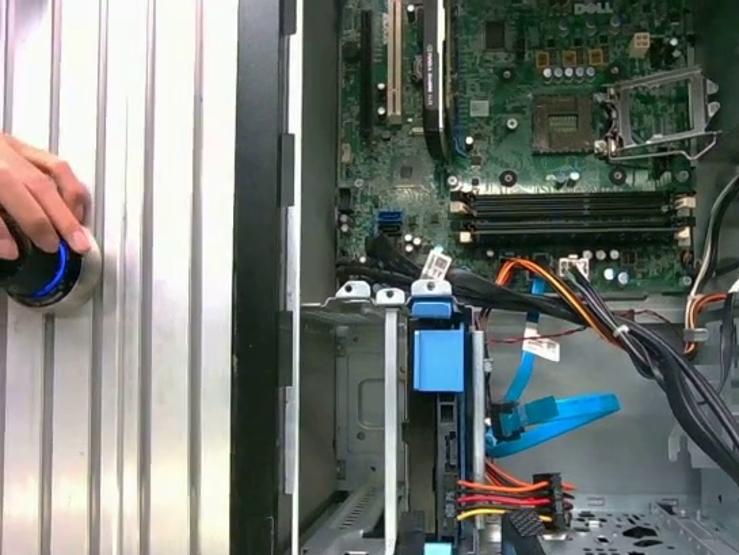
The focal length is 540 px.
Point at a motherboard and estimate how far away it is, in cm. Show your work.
Position in the image: (480, 152)
Edge pixels: (341, 147), (694, 147)
Apparent size = 694 - 341 = 353 px
Actual size ≈ 23.9 cm
Depth = focal length * actual size / apparent size = 540 * 23.9 / 353 = 36.6 cm
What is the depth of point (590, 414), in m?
0.26
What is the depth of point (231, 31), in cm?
41.7
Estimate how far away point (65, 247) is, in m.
0.39
